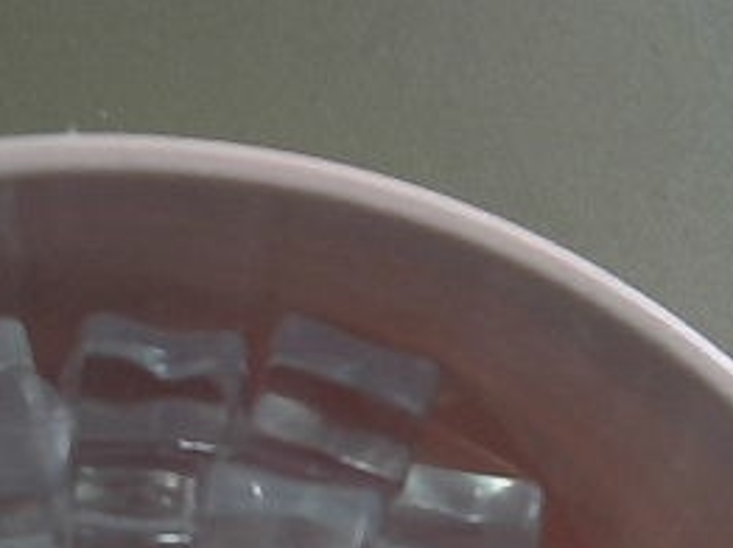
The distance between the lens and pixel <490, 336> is 6.0 in.
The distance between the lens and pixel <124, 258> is 5.8 in.
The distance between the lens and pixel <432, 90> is 9.1 in.
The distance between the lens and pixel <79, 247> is 5.6 in.
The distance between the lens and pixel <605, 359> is 5.6 in.
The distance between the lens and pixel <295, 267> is 5.8 in.
